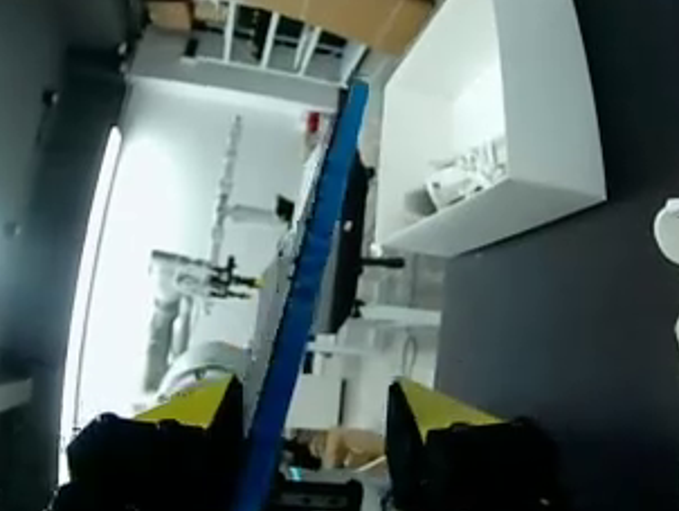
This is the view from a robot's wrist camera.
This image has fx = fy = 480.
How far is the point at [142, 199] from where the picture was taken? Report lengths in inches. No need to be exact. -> About 185 in from the camera.
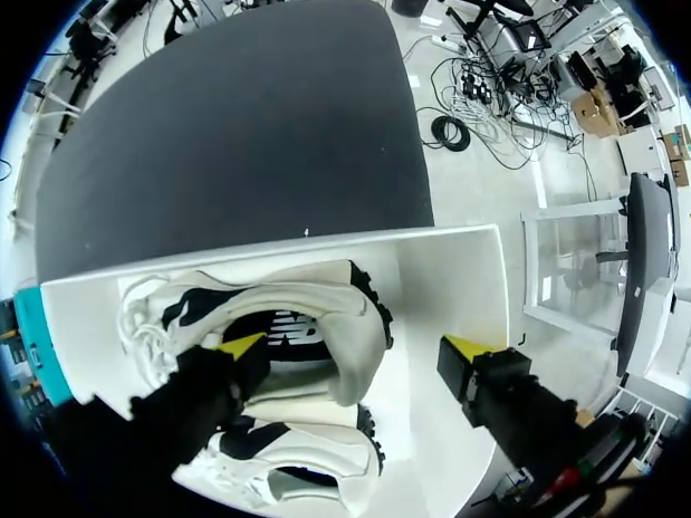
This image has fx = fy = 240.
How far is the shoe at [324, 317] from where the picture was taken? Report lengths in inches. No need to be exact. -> About 4 in from the camera.
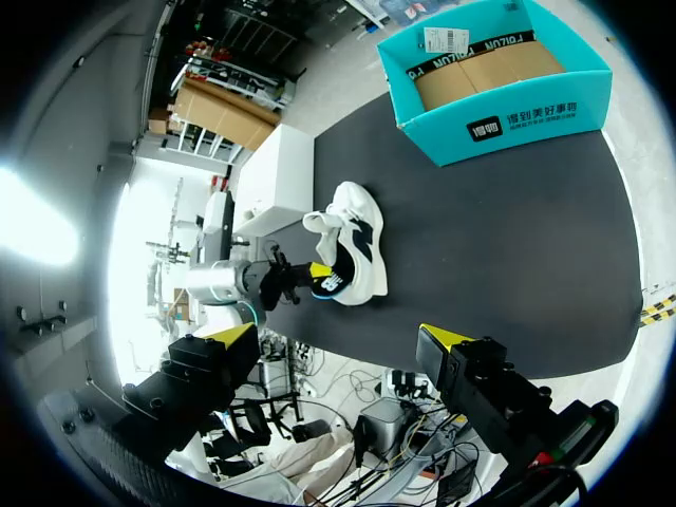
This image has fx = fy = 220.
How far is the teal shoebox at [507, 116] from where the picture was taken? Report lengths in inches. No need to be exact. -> About 8 in from the camera.
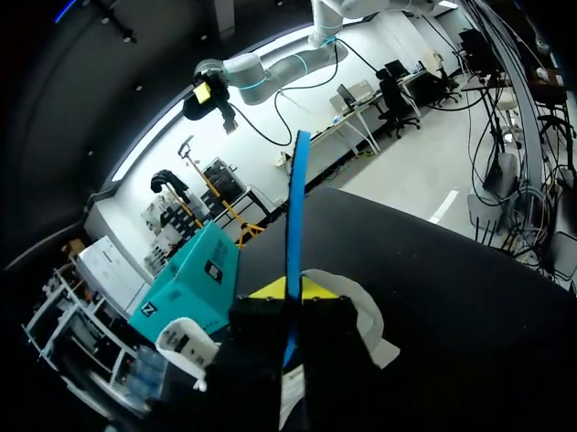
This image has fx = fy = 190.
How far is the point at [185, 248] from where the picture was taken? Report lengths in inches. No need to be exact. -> About 27 in from the camera.
